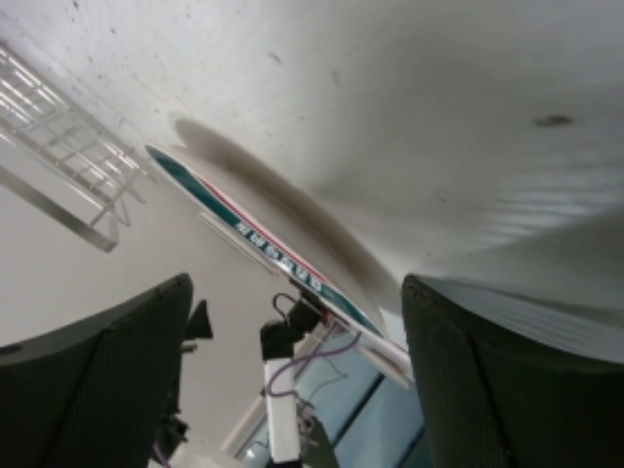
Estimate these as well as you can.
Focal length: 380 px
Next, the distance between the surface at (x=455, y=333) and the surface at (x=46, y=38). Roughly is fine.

31 cm.

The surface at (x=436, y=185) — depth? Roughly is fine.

7 cm.

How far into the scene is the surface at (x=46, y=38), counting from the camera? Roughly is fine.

25 cm.

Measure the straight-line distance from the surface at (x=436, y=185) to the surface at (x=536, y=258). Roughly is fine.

2 cm.

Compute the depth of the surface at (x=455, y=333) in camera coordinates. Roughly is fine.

9 cm.

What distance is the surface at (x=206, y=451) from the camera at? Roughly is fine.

71 cm.

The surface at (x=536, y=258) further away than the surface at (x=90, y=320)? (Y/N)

N.

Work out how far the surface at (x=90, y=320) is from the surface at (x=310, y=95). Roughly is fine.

8 cm.

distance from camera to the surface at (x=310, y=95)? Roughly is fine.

8 cm.

